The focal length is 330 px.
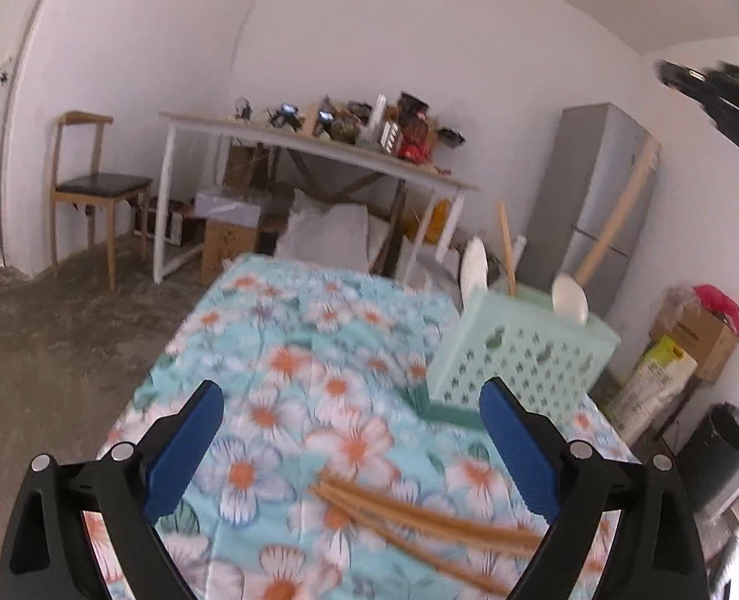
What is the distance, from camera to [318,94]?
6.468ft

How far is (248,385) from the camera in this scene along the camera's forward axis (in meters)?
0.252

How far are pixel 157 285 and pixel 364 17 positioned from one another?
2.216 metres

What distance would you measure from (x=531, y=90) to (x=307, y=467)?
267.7 centimetres

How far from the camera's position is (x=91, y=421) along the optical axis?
0.562 meters

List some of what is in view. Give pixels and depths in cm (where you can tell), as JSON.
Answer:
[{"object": "mint-green perforated utensil basket", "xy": [518, 359], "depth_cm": 28.1}, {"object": "black bin", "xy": [723, 451]}, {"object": "wooden stick", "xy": [506, 251]}, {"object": "floral tablecloth", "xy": [296, 371], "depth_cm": 28.4}]

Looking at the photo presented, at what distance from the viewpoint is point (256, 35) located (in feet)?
5.899

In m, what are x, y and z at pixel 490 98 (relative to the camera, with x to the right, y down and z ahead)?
(0.882, -1.425, 1.937)

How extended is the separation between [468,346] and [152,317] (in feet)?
3.766

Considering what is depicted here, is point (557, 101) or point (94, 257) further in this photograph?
point (557, 101)

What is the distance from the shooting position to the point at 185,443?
0.074 m

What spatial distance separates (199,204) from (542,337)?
133.3 centimetres

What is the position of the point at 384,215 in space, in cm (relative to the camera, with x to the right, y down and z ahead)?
(8.9, -49.9, 192.3)

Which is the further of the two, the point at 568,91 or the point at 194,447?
the point at 568,91

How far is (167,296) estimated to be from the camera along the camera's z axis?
117.3cm

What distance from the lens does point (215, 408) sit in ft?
0.318

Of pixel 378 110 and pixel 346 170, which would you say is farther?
pixel 346 170

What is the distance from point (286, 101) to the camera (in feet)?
6.552
